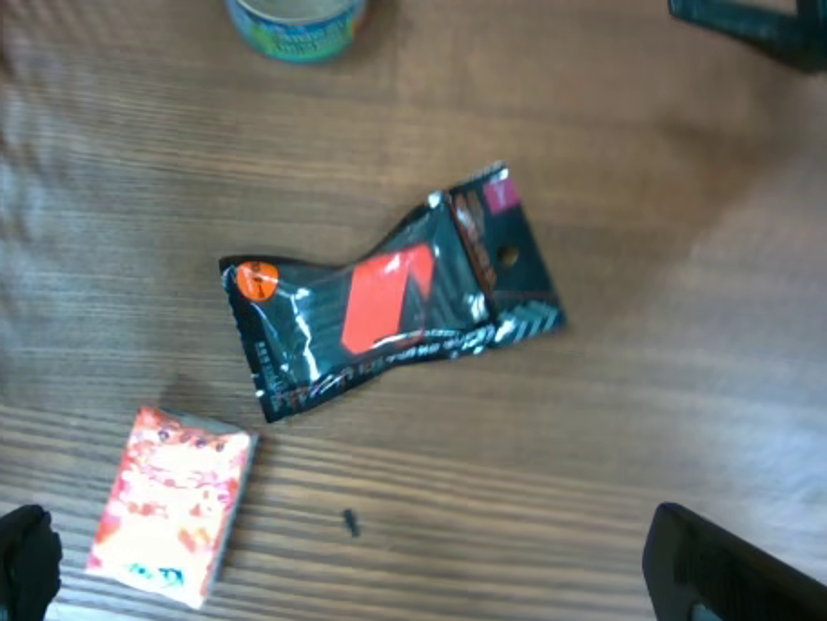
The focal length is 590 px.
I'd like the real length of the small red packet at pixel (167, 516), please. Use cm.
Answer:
7.2
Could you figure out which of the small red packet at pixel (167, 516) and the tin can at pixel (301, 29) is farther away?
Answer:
tin can
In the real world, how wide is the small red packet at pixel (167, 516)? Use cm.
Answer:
5.0
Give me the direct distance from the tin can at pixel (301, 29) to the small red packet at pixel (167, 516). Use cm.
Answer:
22.6
